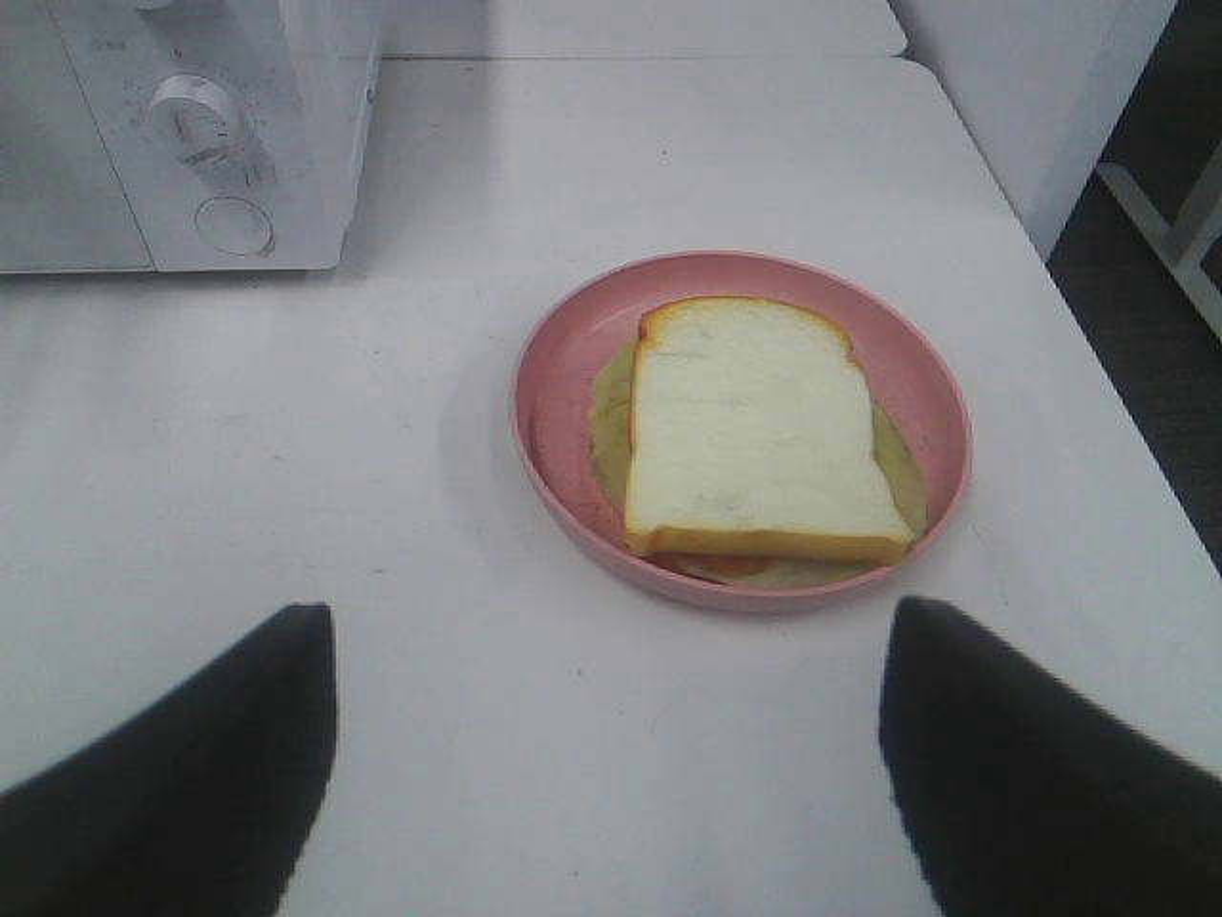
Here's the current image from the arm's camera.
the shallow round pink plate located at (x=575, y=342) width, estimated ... 21 cm
